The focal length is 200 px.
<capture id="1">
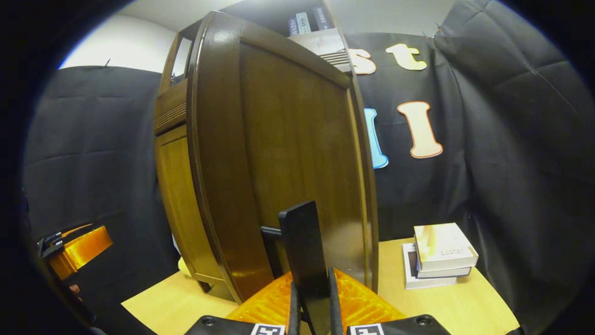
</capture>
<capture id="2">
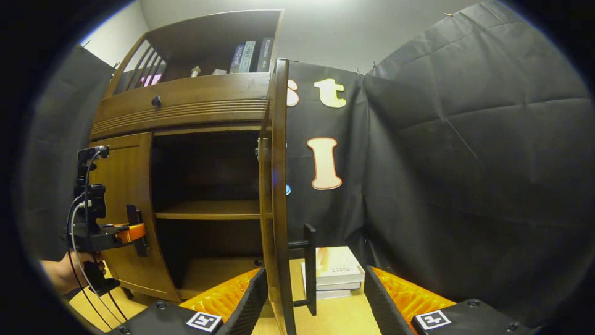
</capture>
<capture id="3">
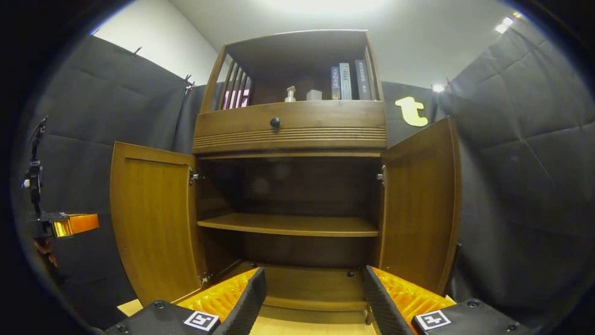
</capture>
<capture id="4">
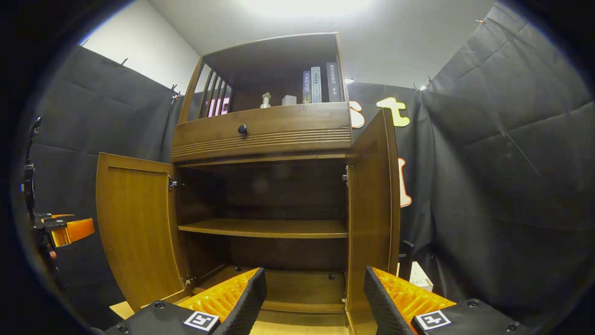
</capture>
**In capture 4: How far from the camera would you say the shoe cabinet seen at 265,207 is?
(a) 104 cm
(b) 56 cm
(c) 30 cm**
(c)

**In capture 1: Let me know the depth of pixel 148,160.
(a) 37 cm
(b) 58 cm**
(a)

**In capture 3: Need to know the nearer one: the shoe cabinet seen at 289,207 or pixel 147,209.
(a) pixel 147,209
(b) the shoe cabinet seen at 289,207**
(a)

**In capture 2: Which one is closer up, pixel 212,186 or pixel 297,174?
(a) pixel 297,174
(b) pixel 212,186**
(b)

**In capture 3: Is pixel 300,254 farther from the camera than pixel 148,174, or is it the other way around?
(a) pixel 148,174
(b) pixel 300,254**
(b)

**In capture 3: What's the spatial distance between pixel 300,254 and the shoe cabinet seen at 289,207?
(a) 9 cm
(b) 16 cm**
(a)

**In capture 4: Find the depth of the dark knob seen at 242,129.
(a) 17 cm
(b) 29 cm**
(a)

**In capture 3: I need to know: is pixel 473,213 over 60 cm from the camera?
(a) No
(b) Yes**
(a)

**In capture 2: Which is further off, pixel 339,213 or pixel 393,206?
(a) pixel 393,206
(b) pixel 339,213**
(b)

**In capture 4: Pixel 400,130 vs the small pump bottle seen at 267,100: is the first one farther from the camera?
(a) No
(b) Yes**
(b)

